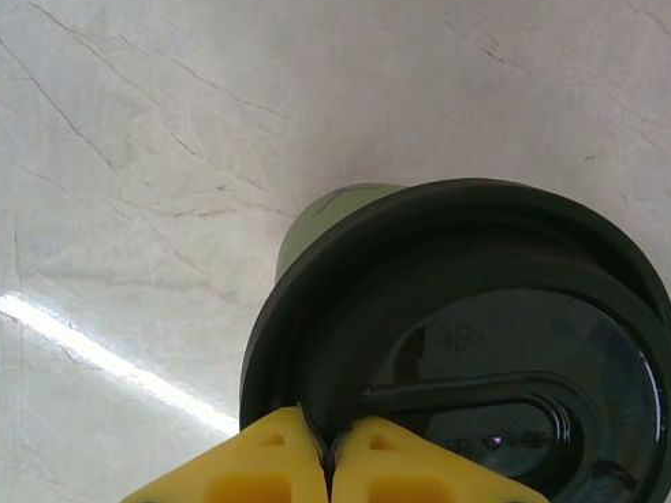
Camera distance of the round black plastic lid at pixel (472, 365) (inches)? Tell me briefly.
Around 3.5 inches.
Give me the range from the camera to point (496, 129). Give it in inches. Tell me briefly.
The depth is 8.0 inches.
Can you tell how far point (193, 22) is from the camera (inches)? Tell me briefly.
Somewhere near 7.0 inches.
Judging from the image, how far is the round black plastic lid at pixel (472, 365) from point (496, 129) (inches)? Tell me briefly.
It comes to 5.4 inches.
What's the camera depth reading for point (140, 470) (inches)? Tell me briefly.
About 8.5 inches.
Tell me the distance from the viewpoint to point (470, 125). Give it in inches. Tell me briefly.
That's 7.9 inches.
